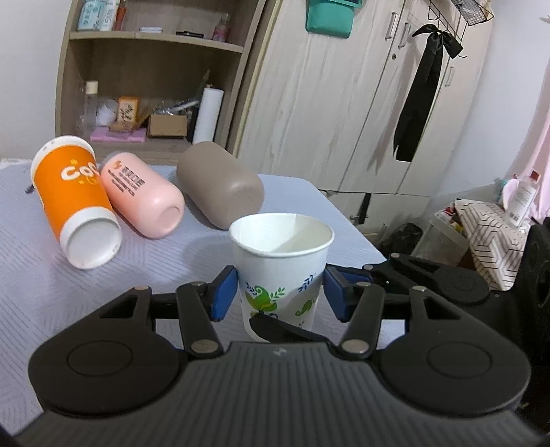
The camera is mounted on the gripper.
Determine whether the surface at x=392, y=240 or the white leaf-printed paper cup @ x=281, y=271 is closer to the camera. The white leaf-printed paper cup @ x=281, y=271
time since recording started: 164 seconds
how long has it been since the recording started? it's been 164 seconds since the recording started.
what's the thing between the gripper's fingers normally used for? holding drinks
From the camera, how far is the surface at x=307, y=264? Approx. 5.0 in
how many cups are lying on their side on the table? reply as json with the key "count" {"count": 3}
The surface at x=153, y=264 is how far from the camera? Approx. 8.6 in
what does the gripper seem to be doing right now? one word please grasping
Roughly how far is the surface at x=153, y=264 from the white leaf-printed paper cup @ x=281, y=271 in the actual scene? Approx. 6.0 in
